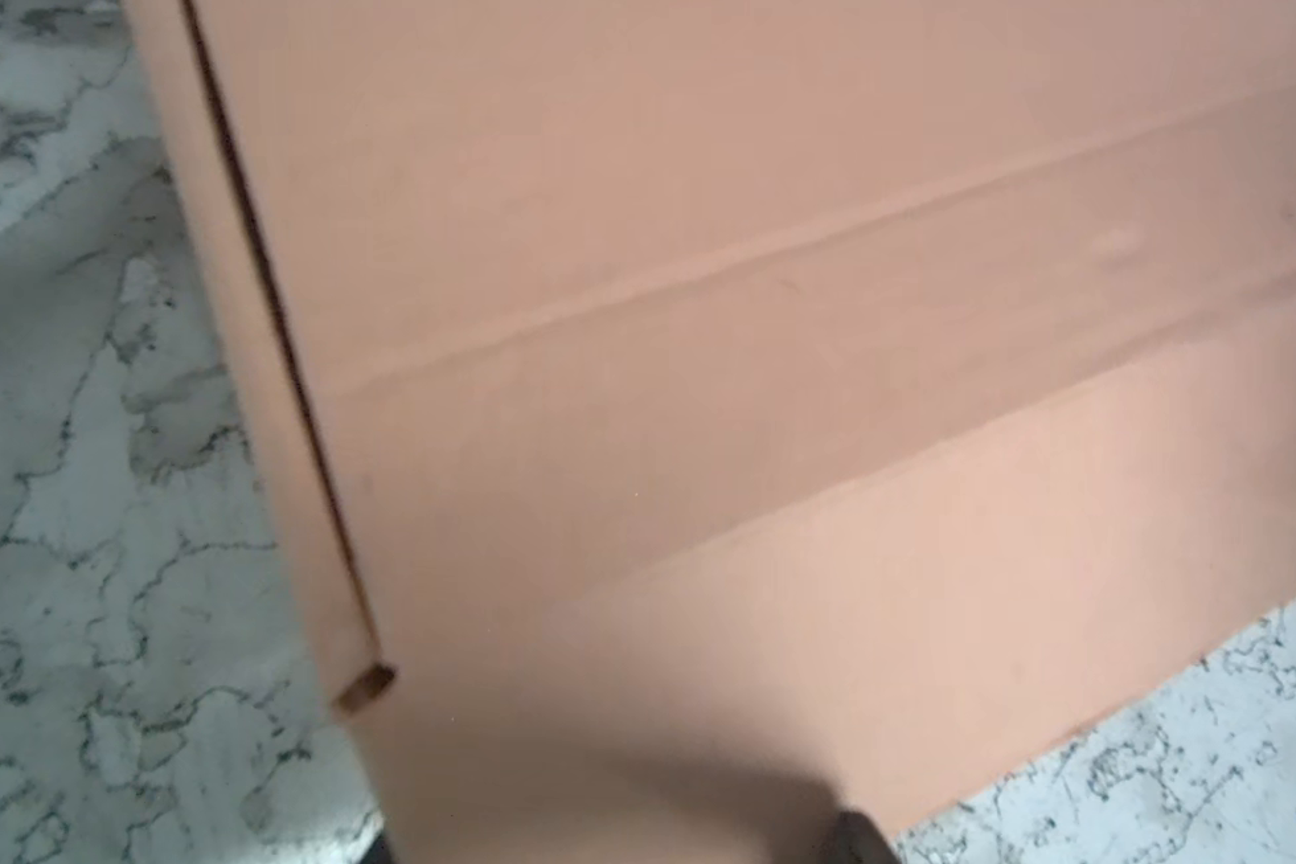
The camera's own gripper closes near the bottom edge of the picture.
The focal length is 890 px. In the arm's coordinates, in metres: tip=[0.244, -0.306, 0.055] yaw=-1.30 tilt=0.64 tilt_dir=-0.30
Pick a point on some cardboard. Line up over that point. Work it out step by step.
Cardboard: pixel (817, 250)
Where the gripper would land: (614, 853)
Error right in the picture ~ 0.016 m
Error up in the picture ~ 0.060 m
Picture right, in the arm's axes = (cos(yaw), sin(yaw)) = (cos(-1.30), sin(-1.30)) = (0.267, -0.964)
Picture up, in the arm's axes = (-sin(yaw), cos(yaw)) = (0.964, 0.267)
Move = error right * picture right + error up * picture up = 0.016 * (0.267, -0.964) + 0.060 * (0.964, 0.267) = (0.062, 0.001) m
Goal = tip + move = (0.244, -0.306) + (0.062, 0.001) = (0.306, -0.305) m
Distance to move = sqrt(0.062**2 + 0.001**2) = 0.062 m
Already lined up (within 0.02 m)? 0.062 >= 0.02, so no
